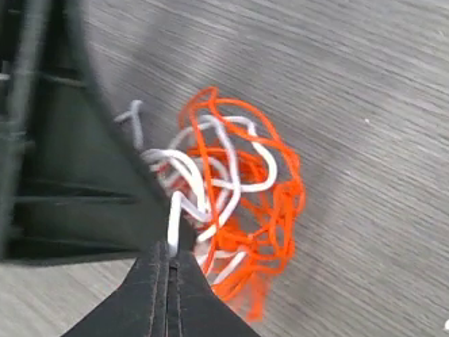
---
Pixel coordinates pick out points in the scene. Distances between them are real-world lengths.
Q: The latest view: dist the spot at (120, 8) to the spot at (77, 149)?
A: about 16.6 centimetres
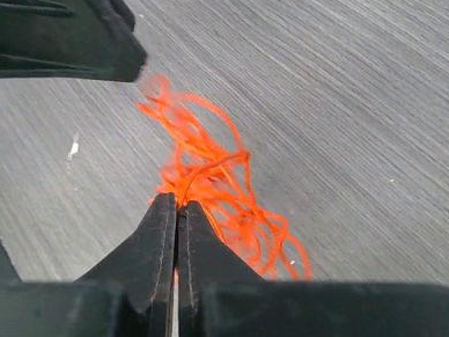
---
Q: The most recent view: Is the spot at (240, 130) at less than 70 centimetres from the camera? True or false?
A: true
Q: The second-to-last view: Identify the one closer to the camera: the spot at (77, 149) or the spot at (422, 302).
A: the spot at (77, 149)
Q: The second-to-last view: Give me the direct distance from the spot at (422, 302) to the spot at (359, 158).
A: about 6.9 centimetres
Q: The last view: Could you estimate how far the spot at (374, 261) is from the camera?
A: about 27.3 centimetres
